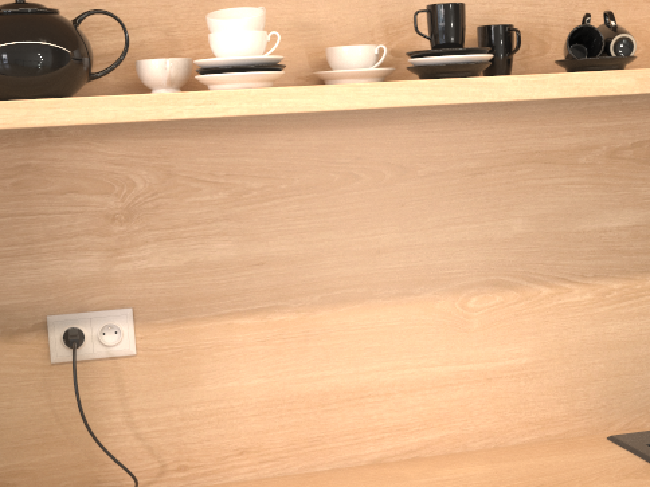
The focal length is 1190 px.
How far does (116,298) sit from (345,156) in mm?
481

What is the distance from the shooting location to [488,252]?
2245 millimetres

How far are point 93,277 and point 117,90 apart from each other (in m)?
0.32

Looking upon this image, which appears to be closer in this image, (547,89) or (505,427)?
(547,89)

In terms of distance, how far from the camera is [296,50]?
212 cm

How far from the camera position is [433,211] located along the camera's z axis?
221 cm

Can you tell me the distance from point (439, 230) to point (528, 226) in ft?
0.58

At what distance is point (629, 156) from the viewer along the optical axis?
2291 millimetres

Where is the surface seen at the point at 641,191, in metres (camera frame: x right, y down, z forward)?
(0.62, -0.10, 2.30)

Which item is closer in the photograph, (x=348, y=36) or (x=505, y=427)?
(x=348, y=36)

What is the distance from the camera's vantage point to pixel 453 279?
2.23 m

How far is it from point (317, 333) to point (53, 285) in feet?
1.57

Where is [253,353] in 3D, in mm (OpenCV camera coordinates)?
(-130, 200, 2161)

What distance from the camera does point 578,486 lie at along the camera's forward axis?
79.9 inches

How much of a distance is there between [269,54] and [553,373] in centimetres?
86

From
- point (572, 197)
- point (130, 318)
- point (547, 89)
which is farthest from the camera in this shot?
point (572, 197)

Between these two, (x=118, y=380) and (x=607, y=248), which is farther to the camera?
(x=607, y=248)

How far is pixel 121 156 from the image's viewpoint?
207 centimetres

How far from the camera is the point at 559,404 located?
2.31 meters

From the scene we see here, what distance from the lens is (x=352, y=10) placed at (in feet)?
7.03

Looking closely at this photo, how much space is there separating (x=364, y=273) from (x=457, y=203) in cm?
22

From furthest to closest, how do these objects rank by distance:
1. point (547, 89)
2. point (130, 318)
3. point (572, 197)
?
point (572, 197), point (130, 318), point (547, 89)

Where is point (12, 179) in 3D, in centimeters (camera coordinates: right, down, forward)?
(-53, -11, 204)
